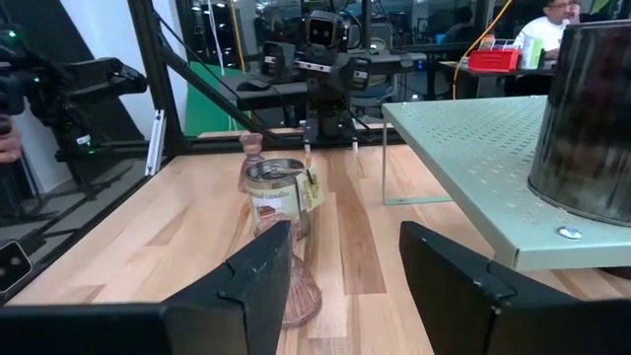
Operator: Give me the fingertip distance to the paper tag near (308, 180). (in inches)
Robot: 11.3 in.
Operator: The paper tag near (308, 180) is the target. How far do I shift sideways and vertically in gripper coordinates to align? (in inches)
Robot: Left: 0.9 in and down: 3.4 in.
